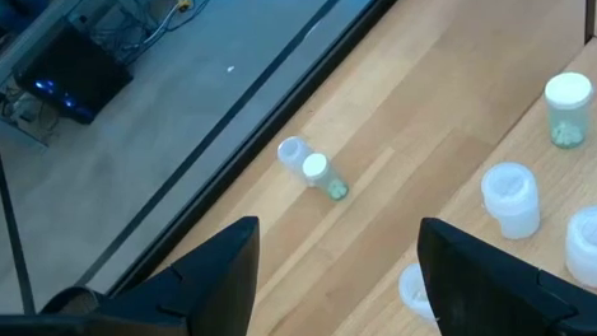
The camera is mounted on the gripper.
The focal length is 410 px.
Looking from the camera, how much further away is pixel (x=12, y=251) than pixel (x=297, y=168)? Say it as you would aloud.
Two hundred three centimetres

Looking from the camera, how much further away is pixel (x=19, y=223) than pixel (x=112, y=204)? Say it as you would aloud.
Thirty-six centimetres

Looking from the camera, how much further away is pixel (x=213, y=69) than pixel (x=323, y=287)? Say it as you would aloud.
One hundred ninety-six centimetres

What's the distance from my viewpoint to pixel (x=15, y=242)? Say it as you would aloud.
Two hundred fifty centimetres

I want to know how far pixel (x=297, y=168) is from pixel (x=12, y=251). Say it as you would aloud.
Two hundred seventy centimetres

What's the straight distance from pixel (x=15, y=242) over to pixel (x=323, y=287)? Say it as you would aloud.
Two hundred seventy-five centimetres

